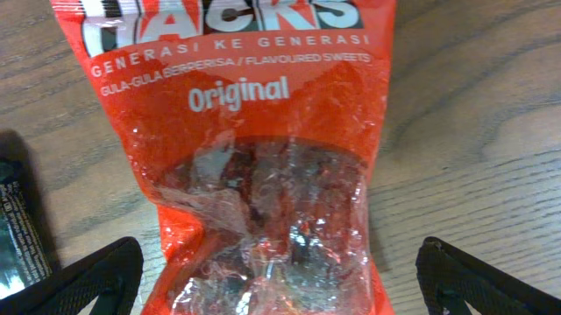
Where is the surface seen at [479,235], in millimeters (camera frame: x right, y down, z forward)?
(92, 37, 129)

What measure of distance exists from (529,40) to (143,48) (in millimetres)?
140

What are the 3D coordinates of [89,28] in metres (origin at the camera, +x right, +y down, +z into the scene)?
(-0.057, -0.039, 0.086)

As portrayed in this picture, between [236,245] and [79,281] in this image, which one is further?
[236,245]

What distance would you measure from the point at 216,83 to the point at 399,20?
0.077m

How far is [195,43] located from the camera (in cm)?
8.3

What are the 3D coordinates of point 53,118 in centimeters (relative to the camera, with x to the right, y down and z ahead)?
(-9.8, -1.6, 12.3)

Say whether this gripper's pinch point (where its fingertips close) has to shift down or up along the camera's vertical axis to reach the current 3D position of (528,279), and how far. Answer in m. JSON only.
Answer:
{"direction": "down", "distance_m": 0.024}

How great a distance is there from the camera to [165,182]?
88 millimetres

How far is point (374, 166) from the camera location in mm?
123

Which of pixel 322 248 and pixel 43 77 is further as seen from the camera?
pixel 43 77

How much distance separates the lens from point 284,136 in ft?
0.264

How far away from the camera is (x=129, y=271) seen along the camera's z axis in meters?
0.088

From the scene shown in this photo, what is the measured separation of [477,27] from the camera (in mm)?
108

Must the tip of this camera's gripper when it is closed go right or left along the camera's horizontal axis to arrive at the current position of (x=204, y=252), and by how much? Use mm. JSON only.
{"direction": "left", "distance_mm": 27}

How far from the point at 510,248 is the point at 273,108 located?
13.2cm

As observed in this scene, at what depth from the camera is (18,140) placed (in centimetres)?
12.6

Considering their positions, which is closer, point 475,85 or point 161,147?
point 161,147

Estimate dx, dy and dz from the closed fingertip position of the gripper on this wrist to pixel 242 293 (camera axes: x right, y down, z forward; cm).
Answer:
(-1.2, 1.2, 0.2)

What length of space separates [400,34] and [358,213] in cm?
7.2

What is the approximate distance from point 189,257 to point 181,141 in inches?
1.94

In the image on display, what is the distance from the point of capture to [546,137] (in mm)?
117

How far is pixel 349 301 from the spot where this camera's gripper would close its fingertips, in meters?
0.028

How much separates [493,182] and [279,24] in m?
0.113

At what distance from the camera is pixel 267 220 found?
88 millimetres

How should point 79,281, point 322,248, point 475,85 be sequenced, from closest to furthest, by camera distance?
1. point 79,281
2. point 322,248
3. point 475,85

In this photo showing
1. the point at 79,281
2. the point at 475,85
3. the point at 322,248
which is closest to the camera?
the point at 79,281
